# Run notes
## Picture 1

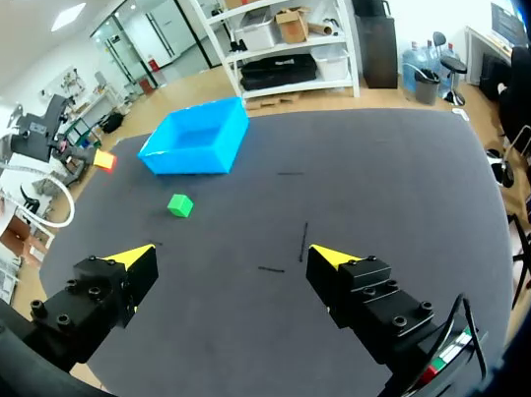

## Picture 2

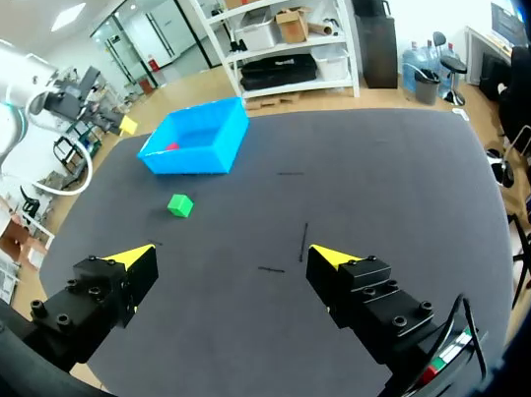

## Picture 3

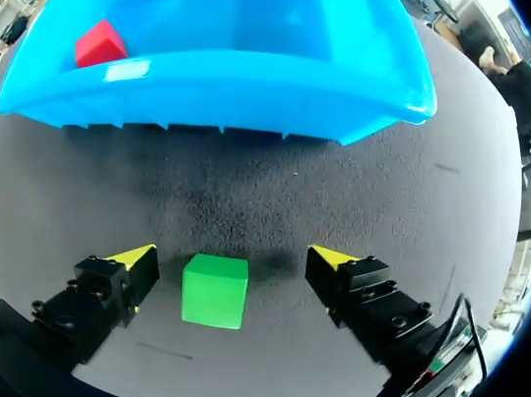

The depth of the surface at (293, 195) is 0.116 metres.
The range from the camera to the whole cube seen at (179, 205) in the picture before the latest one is 0.345 metres.
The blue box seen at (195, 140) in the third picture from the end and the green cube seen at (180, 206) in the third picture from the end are 0.230 metres apart.
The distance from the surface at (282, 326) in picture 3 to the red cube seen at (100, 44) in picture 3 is 0.221 metres.
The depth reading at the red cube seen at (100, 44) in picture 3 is 0.073 metres.
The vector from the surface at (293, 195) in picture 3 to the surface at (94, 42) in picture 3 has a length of 0.165 metres.
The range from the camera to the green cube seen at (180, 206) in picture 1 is 0.345 metres.
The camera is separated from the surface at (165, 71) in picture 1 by 3.219 metres.
